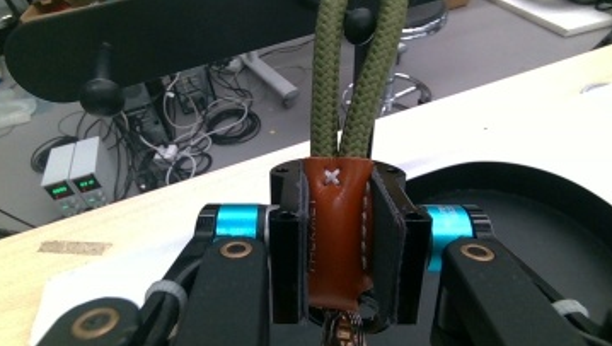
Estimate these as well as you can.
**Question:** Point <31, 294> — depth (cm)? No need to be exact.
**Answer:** About 28 cm

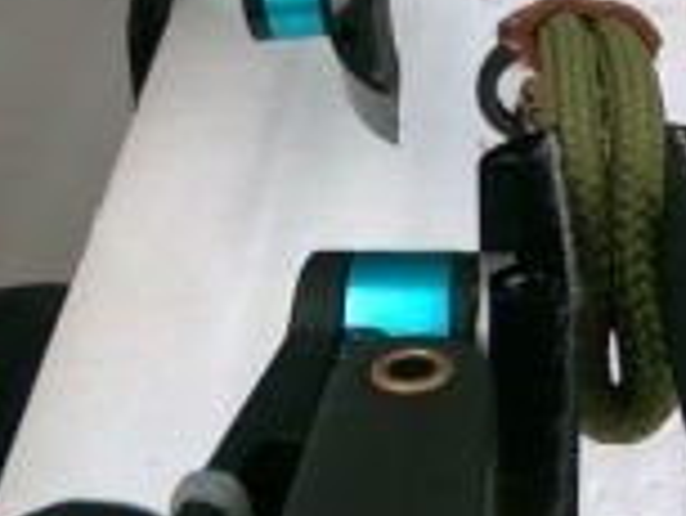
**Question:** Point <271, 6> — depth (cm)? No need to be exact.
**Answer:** About 16 cm

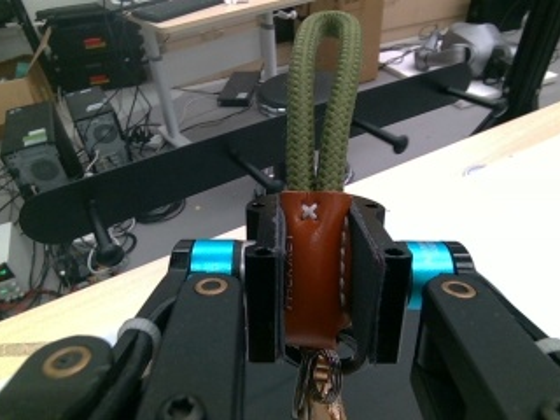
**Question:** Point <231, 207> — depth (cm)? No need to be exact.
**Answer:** About 147 cm

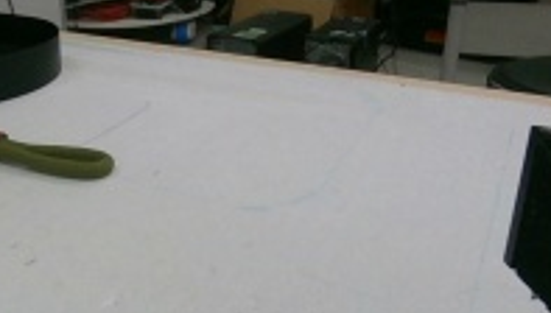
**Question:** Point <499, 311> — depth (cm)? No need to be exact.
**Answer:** About 22 cm

